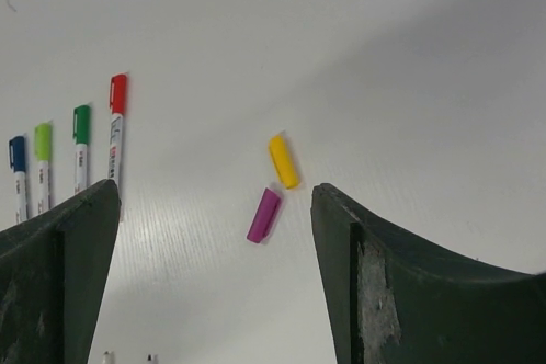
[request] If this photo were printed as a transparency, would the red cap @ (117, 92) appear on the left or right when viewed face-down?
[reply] right
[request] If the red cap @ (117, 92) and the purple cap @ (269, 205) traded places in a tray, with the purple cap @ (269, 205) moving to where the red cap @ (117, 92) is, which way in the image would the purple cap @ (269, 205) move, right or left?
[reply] left
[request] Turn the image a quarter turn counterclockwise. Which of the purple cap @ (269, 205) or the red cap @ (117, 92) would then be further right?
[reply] the purple cap
